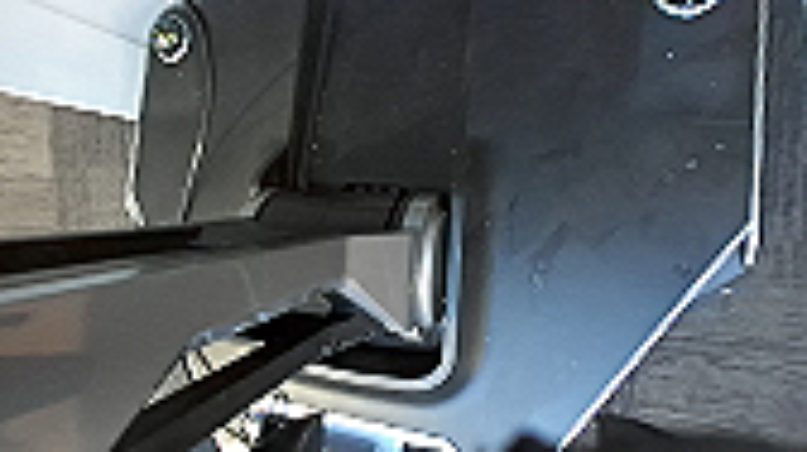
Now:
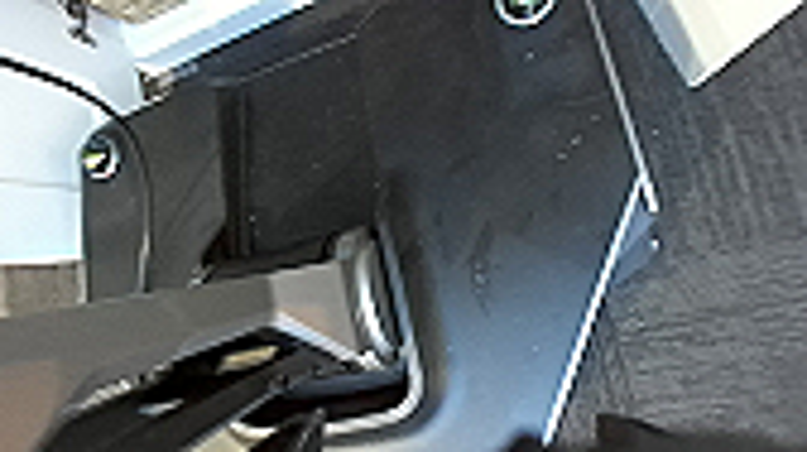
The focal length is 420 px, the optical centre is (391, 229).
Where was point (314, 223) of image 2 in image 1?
[378, 170]
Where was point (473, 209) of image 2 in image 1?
[553, 206]
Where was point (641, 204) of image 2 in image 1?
[738, 254]
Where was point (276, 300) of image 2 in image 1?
[347, 266]
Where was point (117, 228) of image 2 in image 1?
[175, 119]
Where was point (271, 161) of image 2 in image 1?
[347, 90]
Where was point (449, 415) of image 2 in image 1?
[467, 399]
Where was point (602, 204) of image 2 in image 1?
[696, 242]
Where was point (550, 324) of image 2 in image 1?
[597, 345]
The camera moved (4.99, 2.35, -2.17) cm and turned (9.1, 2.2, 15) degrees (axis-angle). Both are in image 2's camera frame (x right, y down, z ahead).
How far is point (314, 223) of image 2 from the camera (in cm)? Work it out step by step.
Same point in image 1: (378, 170)
Lens distortion: small
With the camera's turn undone = (378, 170) rotated by (-9.1, -2.2, -15) degrees = (356, 244)
Disparity in x = 356 - 314 = 42 px
Pixels from centre = 356 - 391 = -35 px
Depth = (focal length * move right - pixels from centre * move ahead) / disparity = (420 * 4.99 - (-35) * (-2.17)) / 42 = (2095.8 - 75.95) / 42 = 2019.85 / 42 = 48.1 cm
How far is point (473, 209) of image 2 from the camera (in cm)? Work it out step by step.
Same point in image 1: (553, 206)
Lens distortion: small
With the camera's turn undone = (553, 206) rotated by (-9.1, -2.2, -15) degrees = (532, 233)
Disparity in x = 532 - 473 = 59 px
Pixels from centre = 532 - 391 = 141 px
Depth = (focal length * move right - pixels from centre * move ahead) / disparity = (420 * 4.99 - 141 * (-2.17)) / 59 = (2095.8 - (-305.97)) / 59 = 2401.77 / 59 = 40.7 cm
